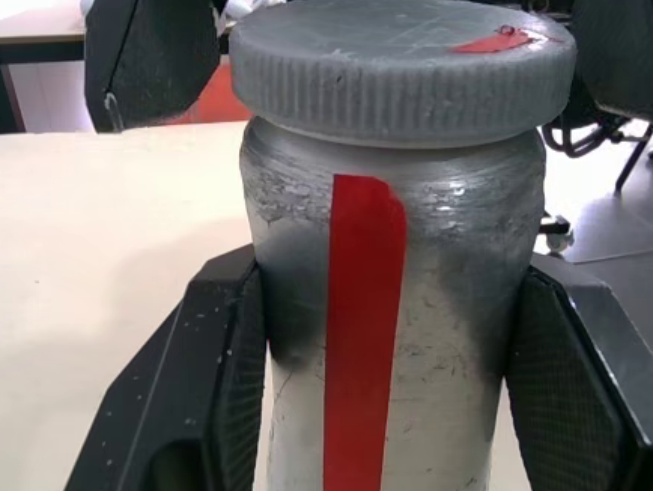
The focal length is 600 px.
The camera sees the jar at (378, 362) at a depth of 8 cm.
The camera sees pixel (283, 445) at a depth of 10 cm.
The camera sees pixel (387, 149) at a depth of 7 cm.
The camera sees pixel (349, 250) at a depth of 7 cm.
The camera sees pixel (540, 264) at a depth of 9 cm.
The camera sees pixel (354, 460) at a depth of 9 cm.
